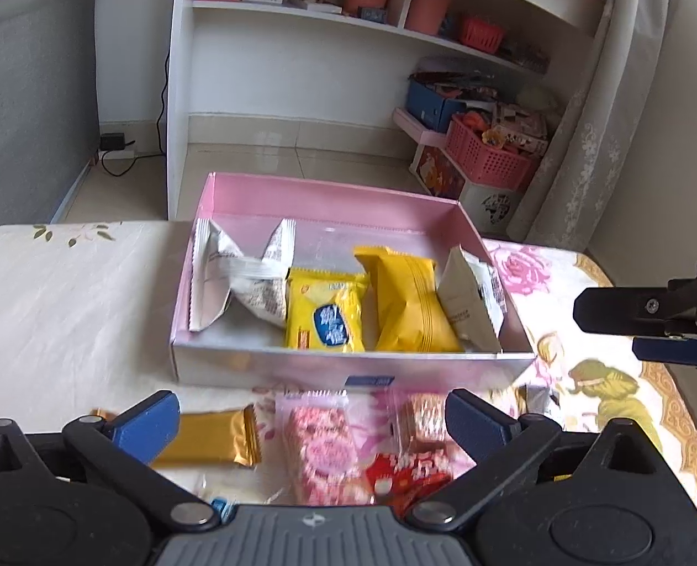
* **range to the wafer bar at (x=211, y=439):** 219 mm
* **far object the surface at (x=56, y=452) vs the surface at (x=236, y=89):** the surface at (x=236, y=89)
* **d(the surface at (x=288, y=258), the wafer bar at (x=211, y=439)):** 138 mm
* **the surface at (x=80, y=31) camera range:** 619 mm
